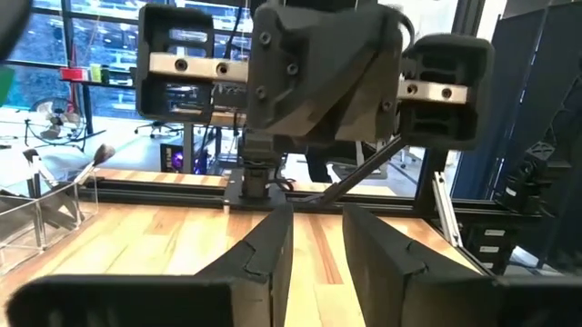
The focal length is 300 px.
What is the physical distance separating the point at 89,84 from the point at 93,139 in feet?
2.207

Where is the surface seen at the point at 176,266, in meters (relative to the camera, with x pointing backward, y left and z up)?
(-0.404, 0.160, -0.139)

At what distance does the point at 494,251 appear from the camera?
660mm

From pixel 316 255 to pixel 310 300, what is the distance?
0.101m

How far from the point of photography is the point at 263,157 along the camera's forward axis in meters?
0.558

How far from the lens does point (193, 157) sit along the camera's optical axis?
1.927m

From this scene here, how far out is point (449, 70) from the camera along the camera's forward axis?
172mm

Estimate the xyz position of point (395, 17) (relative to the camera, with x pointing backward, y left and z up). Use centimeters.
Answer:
(-8.9, -3.1, 4.5)

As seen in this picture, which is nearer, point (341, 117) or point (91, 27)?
point (341, 117)

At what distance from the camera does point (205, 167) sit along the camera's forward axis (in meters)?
2.502

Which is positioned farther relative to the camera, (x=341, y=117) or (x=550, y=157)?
(x=550, y=157)

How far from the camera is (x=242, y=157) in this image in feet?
1.832

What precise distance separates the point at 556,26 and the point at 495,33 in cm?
59.5

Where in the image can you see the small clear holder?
(37, 213)

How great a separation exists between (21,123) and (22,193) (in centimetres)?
408.2

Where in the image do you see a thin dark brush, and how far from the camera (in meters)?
[365,170], 0.588 meters

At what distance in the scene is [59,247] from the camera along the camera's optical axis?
41.8cm

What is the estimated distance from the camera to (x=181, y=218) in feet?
1.751

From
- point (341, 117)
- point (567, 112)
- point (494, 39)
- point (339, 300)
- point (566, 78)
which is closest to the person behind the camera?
point (341, 117)
